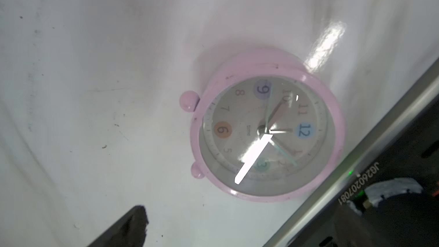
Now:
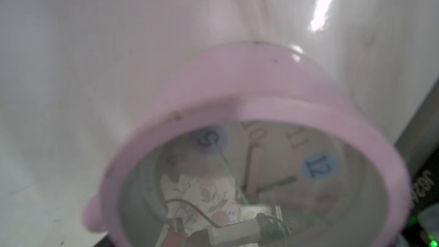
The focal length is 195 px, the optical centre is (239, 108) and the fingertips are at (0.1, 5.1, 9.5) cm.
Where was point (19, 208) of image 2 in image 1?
[92, 104]
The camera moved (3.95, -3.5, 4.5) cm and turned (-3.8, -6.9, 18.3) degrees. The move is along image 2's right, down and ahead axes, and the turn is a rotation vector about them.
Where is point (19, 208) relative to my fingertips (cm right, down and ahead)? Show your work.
Same point in image 1: (92, 104)
Lens distortion: small
Corrected for the turn = (92, 104) rotated by (3.8, 6.9, -18.3) degrees = (130, 131)
Disparity in x = 130 − 19 = 111 px
Pixels from centre = 130 − 239 = -109 px
Depth = (focal length × move right − pixels from centre × move ahead) / disparity = (195 × 3.95 − (-109) × 4.5) / 111 = (770.25 − (-490.5)) / 111 = 1260.75 / 111 = 11.4 cm
Right of the camera ≈ -12.9 cm
Down from the camera ≈ 5.5 cm
From the fingertips = (right, down, depth) − fingertips = (-12.9, 5.5, 11.4) − (0.1, 5.1, 9.5) = (-13.0, 0.4, 1.9) cm
Between the fingers? no
